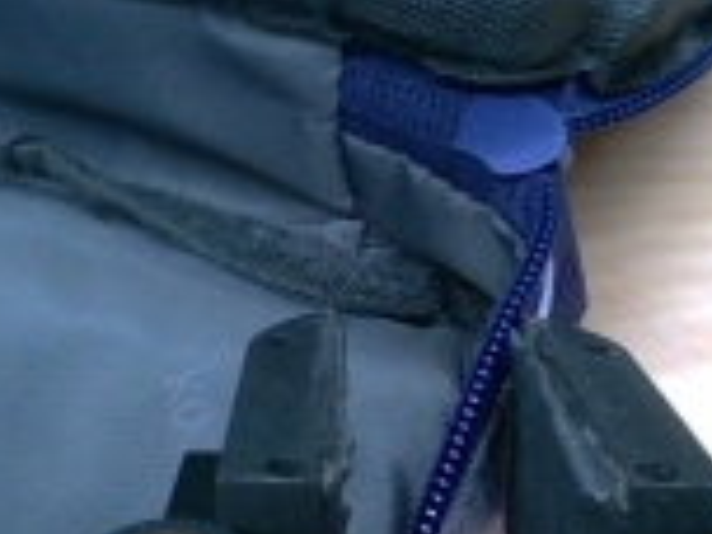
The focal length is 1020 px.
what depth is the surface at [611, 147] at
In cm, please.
17cm
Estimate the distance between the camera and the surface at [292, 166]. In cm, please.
14cm
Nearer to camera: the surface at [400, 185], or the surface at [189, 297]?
the surface at [400, 185]
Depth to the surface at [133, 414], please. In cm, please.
14cm
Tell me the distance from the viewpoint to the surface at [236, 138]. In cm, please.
14cm
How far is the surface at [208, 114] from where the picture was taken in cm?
14cm
